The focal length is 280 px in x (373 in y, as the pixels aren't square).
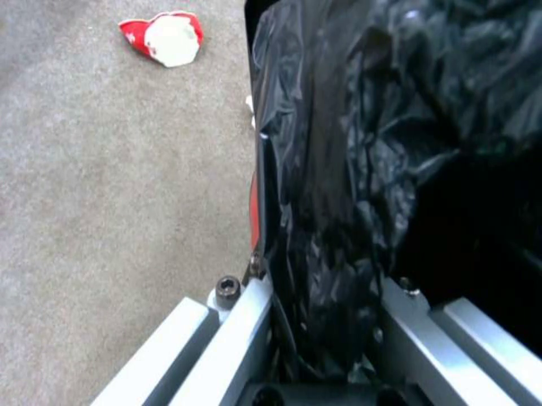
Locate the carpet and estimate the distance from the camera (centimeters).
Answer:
(112, 197), 43.3 centimeters

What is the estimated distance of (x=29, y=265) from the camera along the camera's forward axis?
0.365 m

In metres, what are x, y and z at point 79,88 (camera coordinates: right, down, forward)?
(-0.351, -0.154, 0.493)

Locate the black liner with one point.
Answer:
(361, 170)

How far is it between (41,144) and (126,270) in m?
0.218

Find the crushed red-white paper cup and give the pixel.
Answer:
(163, 39)

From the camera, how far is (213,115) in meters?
0.555

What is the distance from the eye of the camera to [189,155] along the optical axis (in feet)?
1.650

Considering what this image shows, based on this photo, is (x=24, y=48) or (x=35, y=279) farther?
(x=24, y=48)

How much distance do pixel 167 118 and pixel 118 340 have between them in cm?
30.4

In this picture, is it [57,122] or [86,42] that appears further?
[86,42]

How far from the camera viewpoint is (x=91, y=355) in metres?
0.345

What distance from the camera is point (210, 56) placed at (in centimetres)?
62.0

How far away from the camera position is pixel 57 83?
19.08 inches

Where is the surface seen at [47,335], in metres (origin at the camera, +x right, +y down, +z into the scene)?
(-0.284, 0.127, 0.341)

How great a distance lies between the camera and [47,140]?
1.439 ft

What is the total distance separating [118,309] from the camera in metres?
0.374

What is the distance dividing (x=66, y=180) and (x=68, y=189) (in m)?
0.014

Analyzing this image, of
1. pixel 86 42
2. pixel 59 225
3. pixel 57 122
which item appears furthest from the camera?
pixel 86 42

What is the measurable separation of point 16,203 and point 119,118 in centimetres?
18.0
